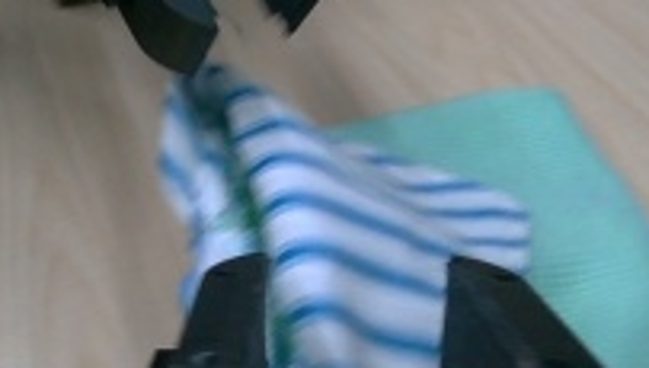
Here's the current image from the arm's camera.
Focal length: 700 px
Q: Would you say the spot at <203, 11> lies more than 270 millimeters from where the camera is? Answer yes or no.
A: No
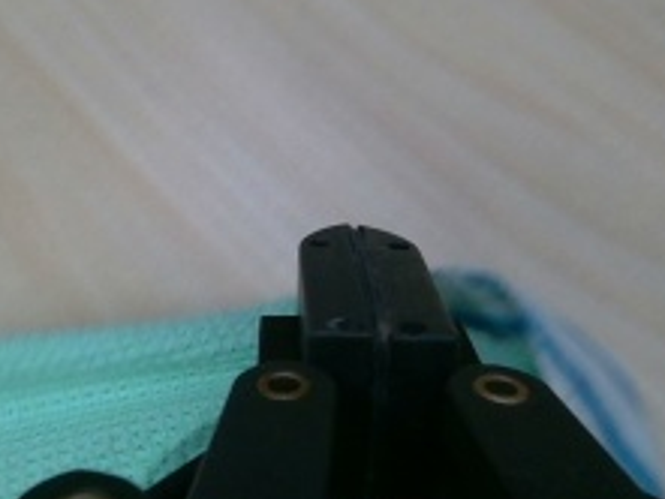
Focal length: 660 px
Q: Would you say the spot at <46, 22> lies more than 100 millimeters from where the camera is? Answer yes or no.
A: Yes
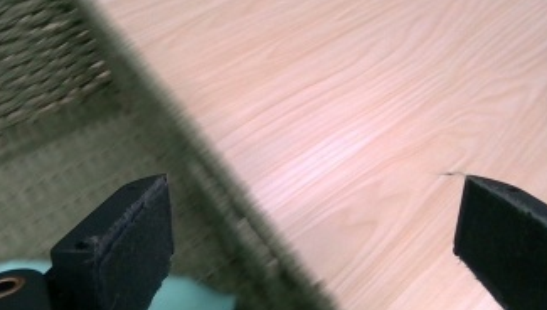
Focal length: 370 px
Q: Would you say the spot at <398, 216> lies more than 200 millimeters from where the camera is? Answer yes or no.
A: Yes
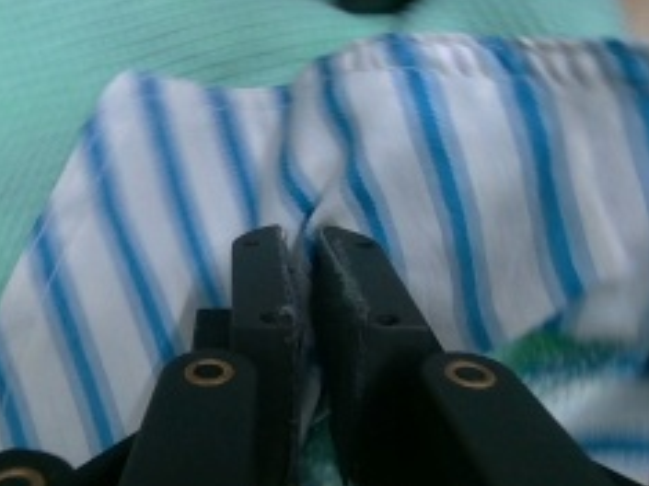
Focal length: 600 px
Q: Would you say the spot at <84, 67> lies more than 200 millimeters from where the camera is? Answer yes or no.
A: No
